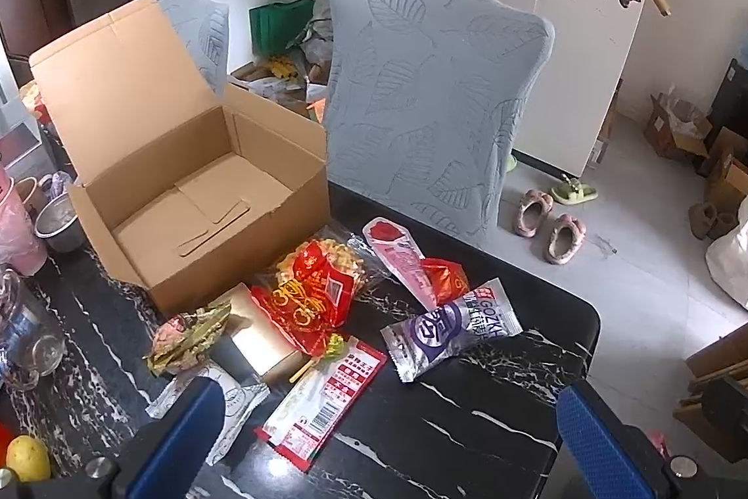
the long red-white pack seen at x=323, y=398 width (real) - 5.1 cm
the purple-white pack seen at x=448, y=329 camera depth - 36.6 cm
